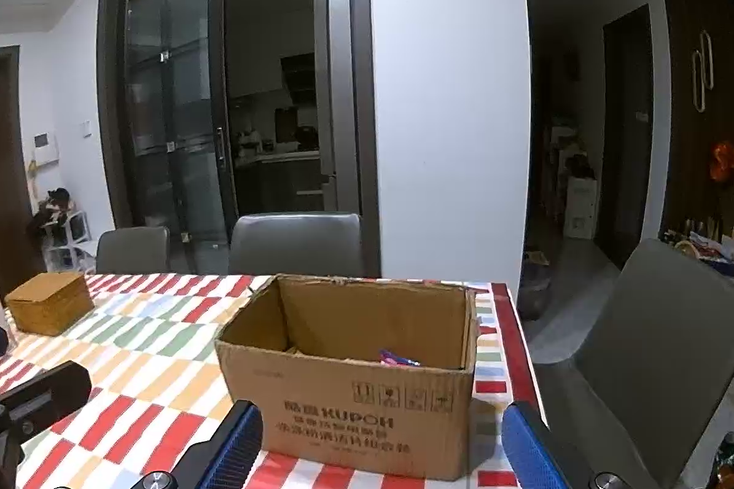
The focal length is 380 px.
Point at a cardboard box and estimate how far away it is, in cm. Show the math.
Position in the image: (276, 341)
Edge pixels: (336, 464), (351, 280)
Size in pixels = √((351 - 336)² + (464 - 280)²) = 185 px
Physical size ≈ 20.0 cm
Depth = focal length × physical size / size in pixels = 380 × 20.0 / 185 = 41.1 cm
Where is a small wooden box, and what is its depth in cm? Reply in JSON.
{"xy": [70, 301], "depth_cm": 65.5}
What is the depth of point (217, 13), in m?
1.272
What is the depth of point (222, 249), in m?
1.880
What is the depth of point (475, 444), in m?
0.388
